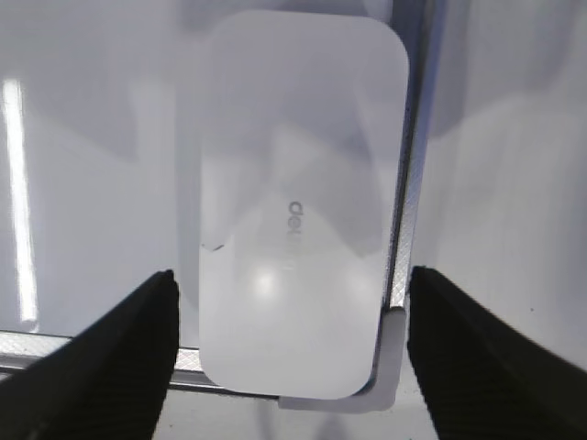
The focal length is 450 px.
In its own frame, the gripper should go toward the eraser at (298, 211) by 3 mm to the right and 11 mm up.
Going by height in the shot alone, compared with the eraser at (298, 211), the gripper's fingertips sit lower.
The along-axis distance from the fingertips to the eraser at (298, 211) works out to 31 mm.
